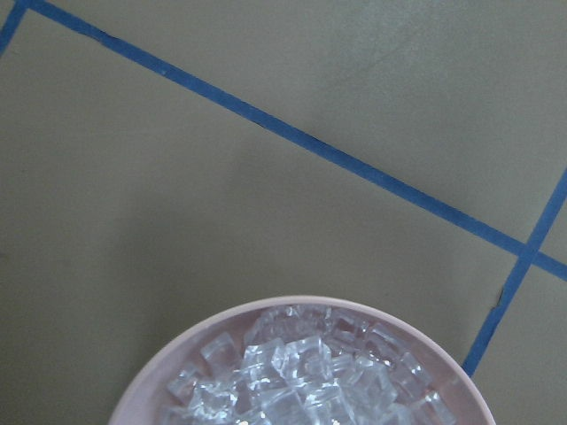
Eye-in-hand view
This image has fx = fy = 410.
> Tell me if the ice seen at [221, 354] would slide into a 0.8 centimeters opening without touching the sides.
no
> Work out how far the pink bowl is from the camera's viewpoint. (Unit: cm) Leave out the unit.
22.4
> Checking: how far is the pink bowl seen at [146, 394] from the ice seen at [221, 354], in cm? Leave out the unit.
4.9
